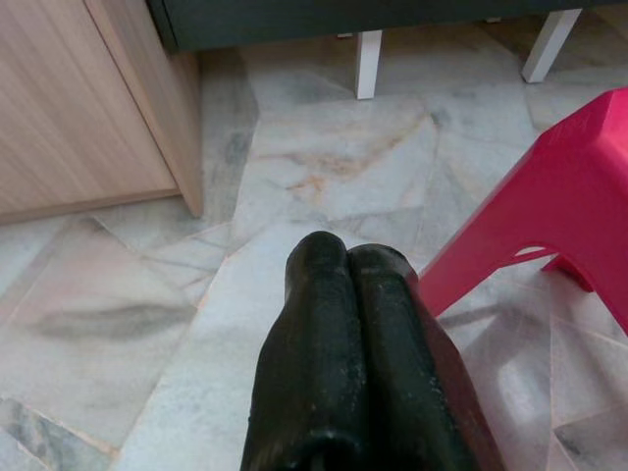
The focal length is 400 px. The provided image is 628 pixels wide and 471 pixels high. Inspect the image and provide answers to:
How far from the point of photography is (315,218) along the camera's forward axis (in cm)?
71.9

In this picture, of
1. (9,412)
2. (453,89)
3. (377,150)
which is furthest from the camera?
(453,89)

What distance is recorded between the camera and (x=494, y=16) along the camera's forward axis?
672mm

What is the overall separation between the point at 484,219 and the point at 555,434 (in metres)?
0.39

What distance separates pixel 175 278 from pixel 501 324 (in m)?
0.52

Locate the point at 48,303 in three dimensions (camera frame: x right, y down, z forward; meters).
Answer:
(-0.437, 0.112, 0.639)

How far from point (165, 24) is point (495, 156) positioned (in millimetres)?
629

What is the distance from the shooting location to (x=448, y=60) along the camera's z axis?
938mm

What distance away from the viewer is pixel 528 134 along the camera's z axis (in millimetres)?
818

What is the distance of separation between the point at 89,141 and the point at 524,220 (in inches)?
20.73

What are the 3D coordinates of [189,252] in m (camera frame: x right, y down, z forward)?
(-0.221, 0.031, 0.684)

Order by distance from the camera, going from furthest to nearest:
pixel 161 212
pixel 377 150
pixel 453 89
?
pixel 453 89 → pixel 377 150 → pixel 161 212

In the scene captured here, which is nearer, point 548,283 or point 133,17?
point 133,17

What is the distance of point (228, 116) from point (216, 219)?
263mm

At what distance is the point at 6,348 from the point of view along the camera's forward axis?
602 mm

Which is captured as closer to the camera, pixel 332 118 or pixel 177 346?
pixel 177 346

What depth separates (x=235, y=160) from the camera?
791 mm

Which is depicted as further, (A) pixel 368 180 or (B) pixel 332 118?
(B) pixel 332 118

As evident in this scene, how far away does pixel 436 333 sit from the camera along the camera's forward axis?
2.56 inches

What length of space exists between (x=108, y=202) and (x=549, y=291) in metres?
0.73

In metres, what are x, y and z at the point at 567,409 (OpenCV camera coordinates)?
(0.344, 0.242, 0.548)

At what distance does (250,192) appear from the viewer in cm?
74.9

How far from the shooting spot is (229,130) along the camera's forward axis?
83.3cm
